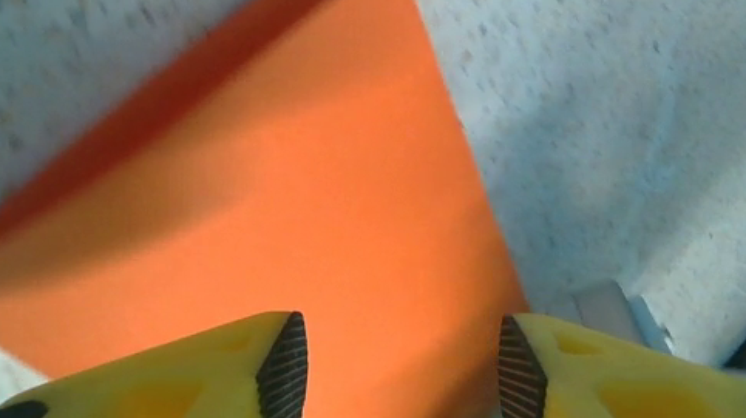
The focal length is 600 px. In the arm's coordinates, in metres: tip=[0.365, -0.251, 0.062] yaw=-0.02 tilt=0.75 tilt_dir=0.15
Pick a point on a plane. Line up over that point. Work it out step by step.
Plane: at (288, 170)
Where the gripper would land: (239, 218)
Error right in the picture ≈ 0.013 m
Error up in the picture ≈ 0.008 m
Picture right, in the arm's axes = (cos(yaw), sin(yaw)) = (cos(-0.02), sin(-0.02)) = (1.000, -0.020)
Picture up, in the arm's axes = (-sin(yaw), cos(yaw)) = (0.020, 1.000)
Move = error right * picture right + error up * picture up = 0.013 * (1.000, -0.020) + 0.008 * (0.020, 1.000) = (0.013, 0.008) m
New position = tip + move = (0.365, -0.251) + (0.013, 0.008) = (0.378, -0.243) m
Length of the move = sqrt(0.013^2 + 0.008^2) = 0.015 m
Lined up already (within 0.02 m)? 0.015 < 0.02, so yes
